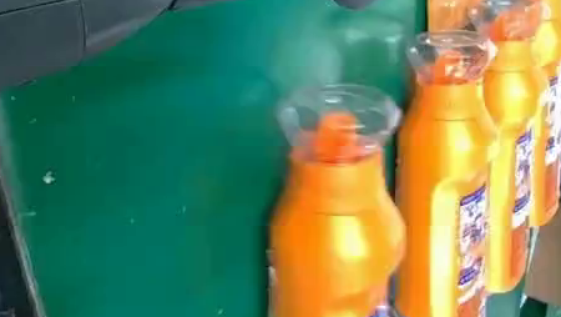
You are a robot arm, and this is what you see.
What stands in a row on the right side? Those are orange plastic bottles.
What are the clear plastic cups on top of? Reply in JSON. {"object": "clear plastic cups", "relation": "on top of", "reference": "orange bottles"}
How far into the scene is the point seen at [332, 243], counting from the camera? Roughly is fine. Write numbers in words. twenty-nine centimetres
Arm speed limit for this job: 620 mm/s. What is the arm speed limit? The arm speed limit is 620 mm/s.
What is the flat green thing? It is a green surface, like a tabletop or conveyor belt.
